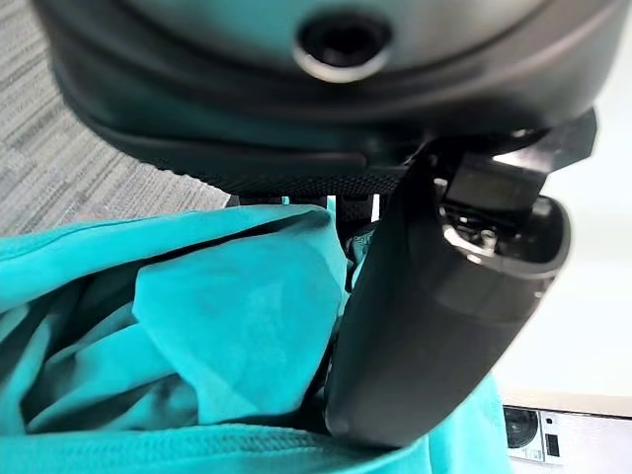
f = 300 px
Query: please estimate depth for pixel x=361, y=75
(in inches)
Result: Approx. 2.0in
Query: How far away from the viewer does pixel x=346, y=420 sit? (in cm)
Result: Approx. 7.9cm
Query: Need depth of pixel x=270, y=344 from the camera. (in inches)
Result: Approx. 3.1in
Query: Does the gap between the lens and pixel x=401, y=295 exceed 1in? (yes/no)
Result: Yes
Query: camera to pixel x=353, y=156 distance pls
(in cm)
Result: Approx. 6.3cm
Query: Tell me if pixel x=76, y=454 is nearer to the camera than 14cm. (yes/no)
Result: Yes
